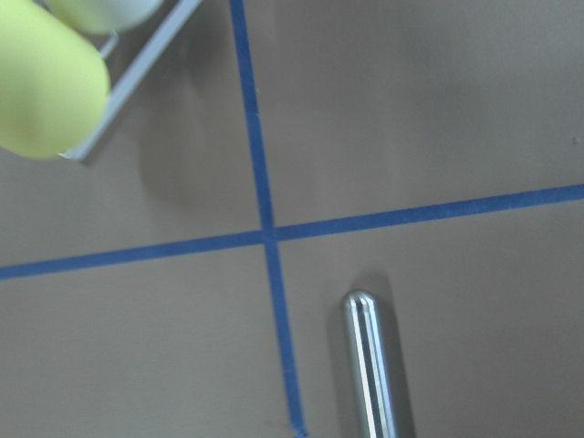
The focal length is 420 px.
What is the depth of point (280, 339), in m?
0.29
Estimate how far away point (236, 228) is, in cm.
29.7
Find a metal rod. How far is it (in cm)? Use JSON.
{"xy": [361, 318], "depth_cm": 27.9}
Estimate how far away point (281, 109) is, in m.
0.29
